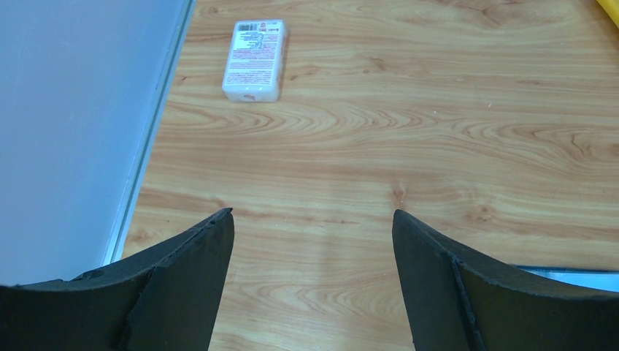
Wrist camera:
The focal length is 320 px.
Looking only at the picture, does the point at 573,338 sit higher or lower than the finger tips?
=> Lower
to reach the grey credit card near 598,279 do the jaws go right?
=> Yep
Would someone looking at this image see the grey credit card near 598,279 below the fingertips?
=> Yep
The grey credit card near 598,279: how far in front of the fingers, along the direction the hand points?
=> 3.0 centimeters
